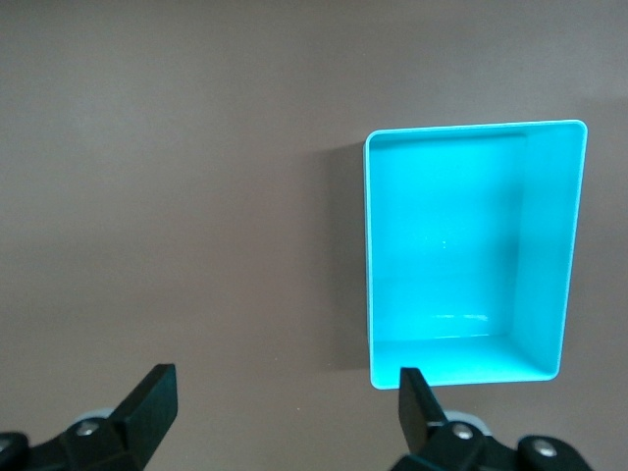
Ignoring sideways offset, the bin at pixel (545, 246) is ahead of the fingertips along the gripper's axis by 318 mm.
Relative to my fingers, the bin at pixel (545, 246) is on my right.
